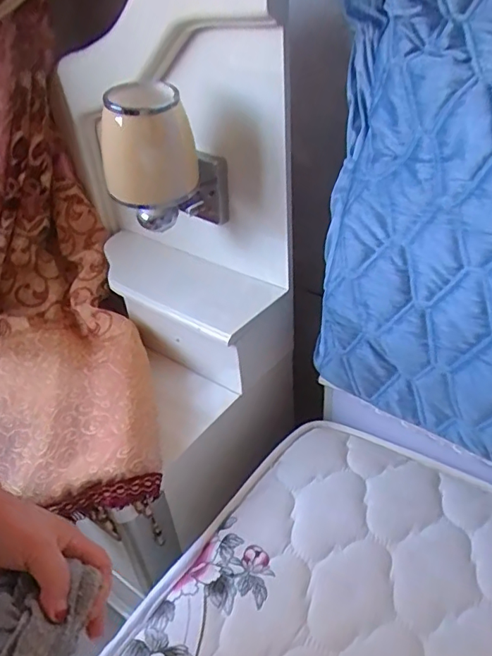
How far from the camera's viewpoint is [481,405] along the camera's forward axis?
624mm

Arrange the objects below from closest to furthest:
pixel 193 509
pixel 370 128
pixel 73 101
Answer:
pixel 370 128
pixel 73 101
pixel 193 509

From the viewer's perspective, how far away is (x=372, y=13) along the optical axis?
19.81 inches

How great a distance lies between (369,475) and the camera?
0.729 metres

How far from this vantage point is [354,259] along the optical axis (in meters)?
0.655

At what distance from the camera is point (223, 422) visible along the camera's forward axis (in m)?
0.939

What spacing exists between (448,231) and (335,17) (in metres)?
0.282

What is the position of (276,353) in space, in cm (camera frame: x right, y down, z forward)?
(5.2, 4.2, 86.4)

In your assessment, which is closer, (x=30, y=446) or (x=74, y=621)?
(x=74, y=621)

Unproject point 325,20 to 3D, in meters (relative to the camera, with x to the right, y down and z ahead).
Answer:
(0.099, -0.383, 0.637)

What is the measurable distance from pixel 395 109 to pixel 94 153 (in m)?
0.543

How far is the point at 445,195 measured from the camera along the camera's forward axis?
21.89 inches

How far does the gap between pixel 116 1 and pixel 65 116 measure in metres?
0.252

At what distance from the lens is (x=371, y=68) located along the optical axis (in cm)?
54.6

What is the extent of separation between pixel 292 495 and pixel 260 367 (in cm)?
24.0

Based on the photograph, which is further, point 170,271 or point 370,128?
point 170,271

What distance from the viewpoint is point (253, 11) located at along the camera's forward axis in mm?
554

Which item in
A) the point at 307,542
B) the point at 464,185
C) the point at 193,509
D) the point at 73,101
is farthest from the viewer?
the point at 193,509

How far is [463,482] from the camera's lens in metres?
0.731

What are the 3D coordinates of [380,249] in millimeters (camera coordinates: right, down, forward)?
(170, -99, 643)

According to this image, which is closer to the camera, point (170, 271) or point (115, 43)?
point (115, 43)

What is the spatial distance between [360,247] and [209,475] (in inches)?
20.67

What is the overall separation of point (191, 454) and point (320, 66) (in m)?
0.678
